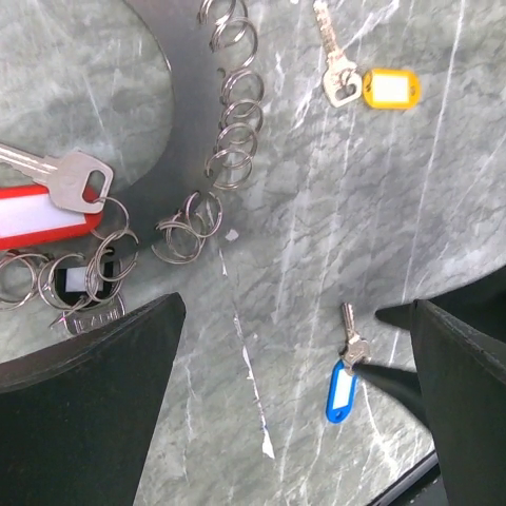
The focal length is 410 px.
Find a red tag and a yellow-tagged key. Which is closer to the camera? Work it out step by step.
Red tag: pixel (18, 216), depth ≈ 15.2 cm
Yellow-tagged key: pixel (388, 89), depth ≈ 24.5 cm
Depths: 15.2 < 24.5
Answer: red tag
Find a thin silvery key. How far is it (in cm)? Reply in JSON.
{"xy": [64, 176], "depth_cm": 16.5}
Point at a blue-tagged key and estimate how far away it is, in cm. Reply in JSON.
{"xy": [344, 384], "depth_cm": 28.3}
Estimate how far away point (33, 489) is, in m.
0.074
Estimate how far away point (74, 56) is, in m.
0.158
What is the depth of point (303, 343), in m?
0.257
